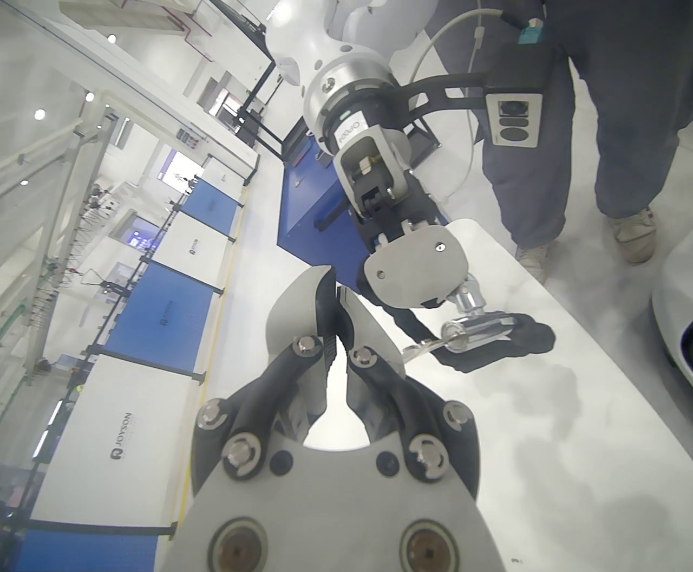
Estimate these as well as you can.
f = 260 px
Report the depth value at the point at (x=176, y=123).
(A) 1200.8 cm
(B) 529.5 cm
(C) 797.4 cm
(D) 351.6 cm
B
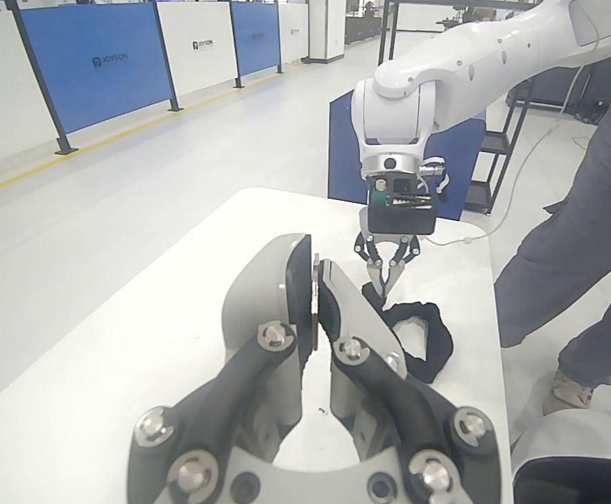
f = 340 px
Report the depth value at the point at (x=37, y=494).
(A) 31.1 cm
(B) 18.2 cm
A
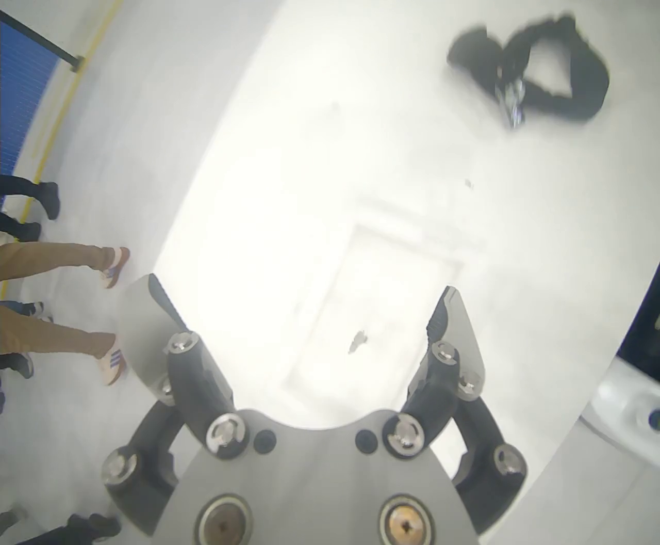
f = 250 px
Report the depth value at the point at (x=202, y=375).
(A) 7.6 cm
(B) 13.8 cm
A
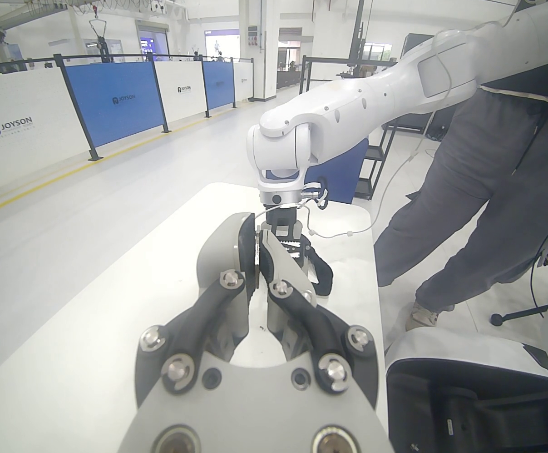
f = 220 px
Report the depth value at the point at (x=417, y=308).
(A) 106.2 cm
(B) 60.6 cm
A
